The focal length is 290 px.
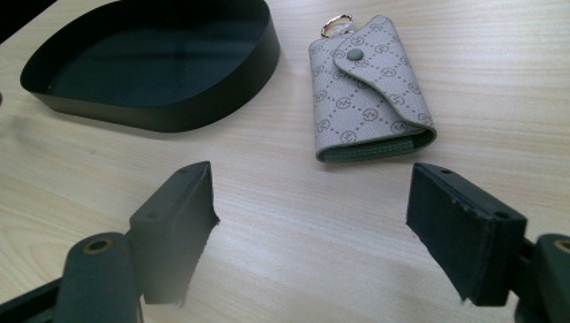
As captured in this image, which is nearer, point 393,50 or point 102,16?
point 393,50

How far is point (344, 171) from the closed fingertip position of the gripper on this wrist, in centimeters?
6.6

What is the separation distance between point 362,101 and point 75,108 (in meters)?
0.254

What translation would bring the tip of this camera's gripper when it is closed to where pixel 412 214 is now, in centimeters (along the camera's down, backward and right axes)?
(1.1, 1.4, 3.4)

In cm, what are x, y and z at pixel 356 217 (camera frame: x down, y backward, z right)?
(3.0, -15.6, 3.9)

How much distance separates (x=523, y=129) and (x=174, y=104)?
0.708 ft

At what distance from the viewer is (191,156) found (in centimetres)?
21.3

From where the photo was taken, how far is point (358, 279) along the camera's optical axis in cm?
13.9

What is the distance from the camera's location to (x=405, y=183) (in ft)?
0.522

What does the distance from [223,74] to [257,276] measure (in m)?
0.176

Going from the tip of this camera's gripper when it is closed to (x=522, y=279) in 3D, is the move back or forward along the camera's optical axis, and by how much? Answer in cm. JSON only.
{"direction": "back", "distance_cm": 4.8}

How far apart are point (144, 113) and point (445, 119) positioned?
0.680ft

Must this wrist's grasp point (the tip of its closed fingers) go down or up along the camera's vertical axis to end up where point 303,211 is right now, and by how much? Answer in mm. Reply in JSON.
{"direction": "down", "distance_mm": 22}

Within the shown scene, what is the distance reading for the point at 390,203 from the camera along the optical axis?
15.5cm

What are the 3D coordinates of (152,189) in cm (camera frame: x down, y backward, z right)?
(2.0, -20.5, -9.3)

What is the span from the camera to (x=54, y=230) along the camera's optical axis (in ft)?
0.677

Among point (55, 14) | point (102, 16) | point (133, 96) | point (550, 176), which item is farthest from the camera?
point (55, 14)

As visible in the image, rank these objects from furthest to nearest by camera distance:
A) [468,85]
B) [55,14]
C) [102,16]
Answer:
1. [55,14]
2. [102,16]
3. [468,85]

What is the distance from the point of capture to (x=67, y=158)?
0.251 metres

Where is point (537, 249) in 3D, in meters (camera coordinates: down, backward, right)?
(0.019, -0.061, 0.053)

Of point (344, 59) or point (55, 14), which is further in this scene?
point (55, 14)

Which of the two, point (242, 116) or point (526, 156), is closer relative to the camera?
point (526, 156)

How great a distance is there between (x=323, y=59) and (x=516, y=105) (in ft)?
0.392

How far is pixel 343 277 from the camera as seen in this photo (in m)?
0.141

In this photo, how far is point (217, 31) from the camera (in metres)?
0.300

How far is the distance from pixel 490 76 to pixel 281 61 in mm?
151

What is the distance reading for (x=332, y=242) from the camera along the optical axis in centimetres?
15.2
